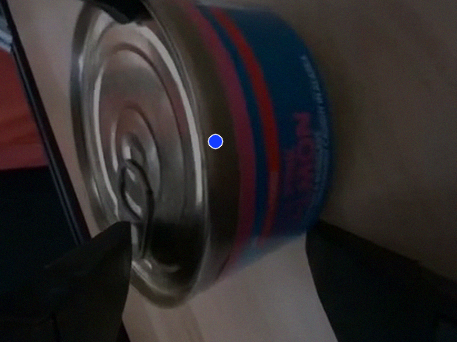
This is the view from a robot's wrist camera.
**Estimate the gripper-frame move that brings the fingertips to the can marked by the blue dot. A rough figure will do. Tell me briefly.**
Approximately 0.00 m to the left, 0.04 m up and 0.02 m back.

